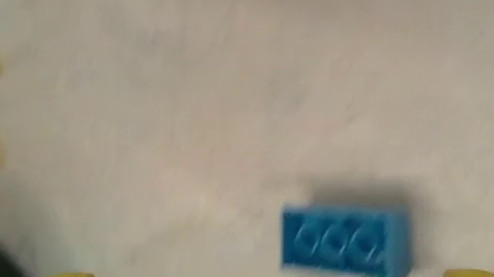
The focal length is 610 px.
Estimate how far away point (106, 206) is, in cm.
45.2
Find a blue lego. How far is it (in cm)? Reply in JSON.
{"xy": [343, 240], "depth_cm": 29.7}
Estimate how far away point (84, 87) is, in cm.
49.0
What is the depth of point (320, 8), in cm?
35.2
